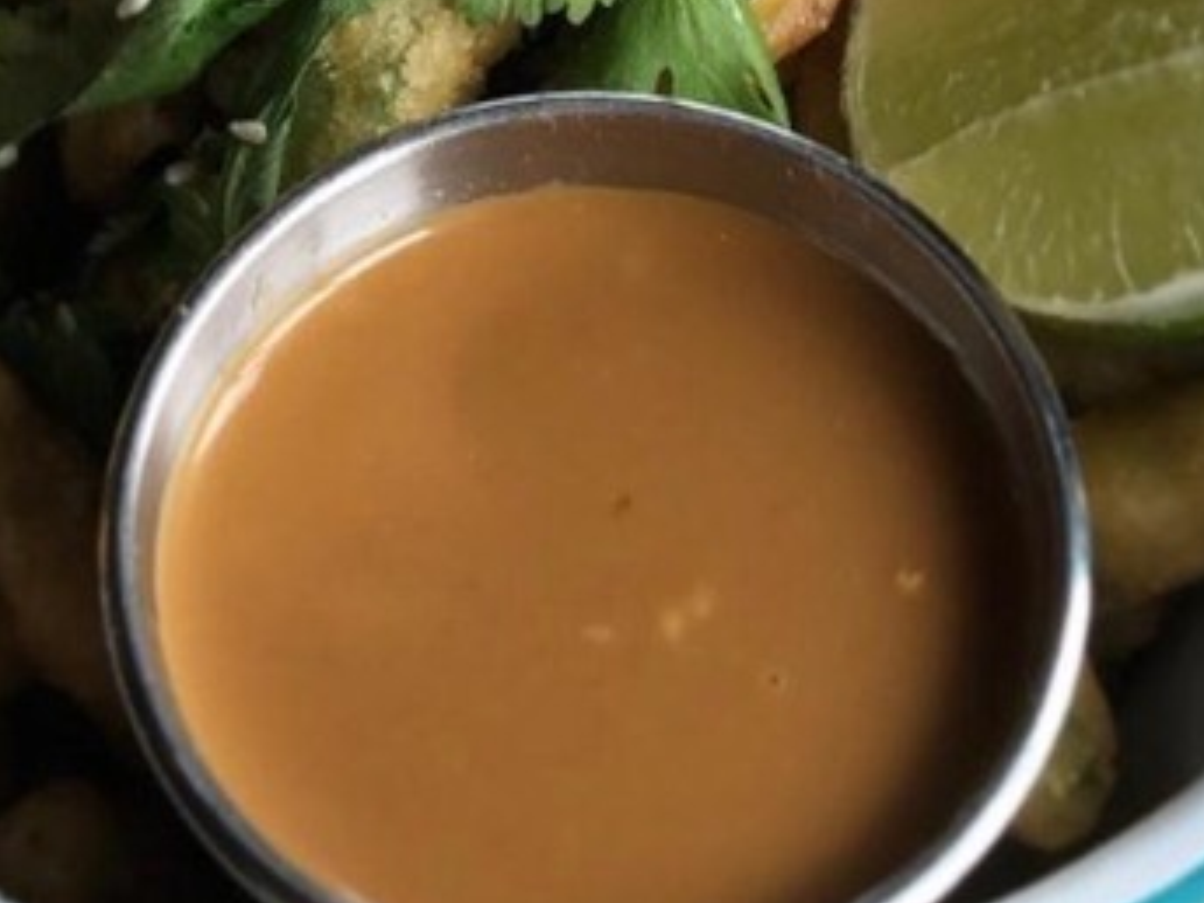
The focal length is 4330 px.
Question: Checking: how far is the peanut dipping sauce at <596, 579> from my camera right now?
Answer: 27.2cm, roughly.

